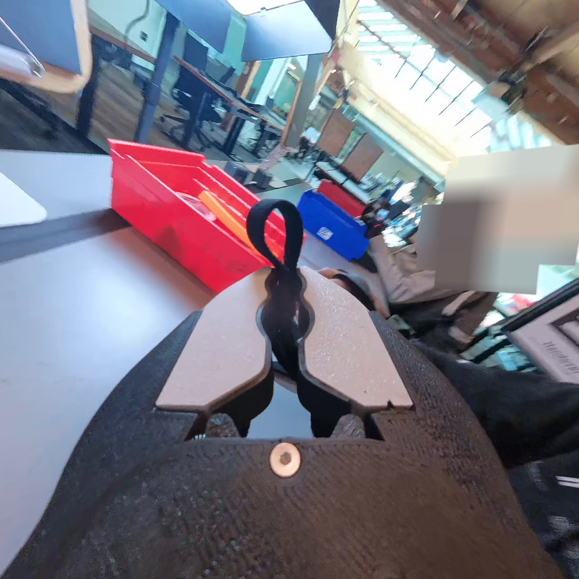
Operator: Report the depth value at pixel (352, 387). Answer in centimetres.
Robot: 6.9
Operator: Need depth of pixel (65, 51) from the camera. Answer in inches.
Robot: 10.5
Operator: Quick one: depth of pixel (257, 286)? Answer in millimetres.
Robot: 108
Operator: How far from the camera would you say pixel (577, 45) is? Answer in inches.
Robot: 115.7
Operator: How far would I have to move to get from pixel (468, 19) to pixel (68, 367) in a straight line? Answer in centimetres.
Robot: 575.3
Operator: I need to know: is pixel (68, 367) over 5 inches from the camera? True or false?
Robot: True.
